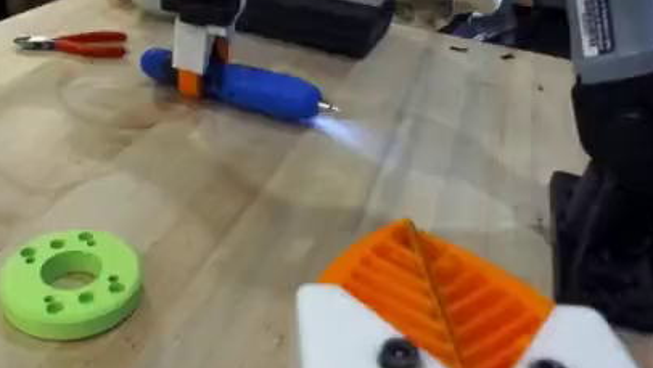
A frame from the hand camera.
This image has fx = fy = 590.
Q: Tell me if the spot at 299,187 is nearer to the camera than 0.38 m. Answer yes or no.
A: no
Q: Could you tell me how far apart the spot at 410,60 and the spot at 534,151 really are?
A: 0.255 m
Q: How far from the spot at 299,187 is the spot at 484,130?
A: 0.260 m
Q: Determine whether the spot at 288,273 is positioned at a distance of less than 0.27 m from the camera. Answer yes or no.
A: no
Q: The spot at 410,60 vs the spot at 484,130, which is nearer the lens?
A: the spot at 484,130
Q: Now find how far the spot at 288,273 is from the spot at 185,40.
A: 0.291 m
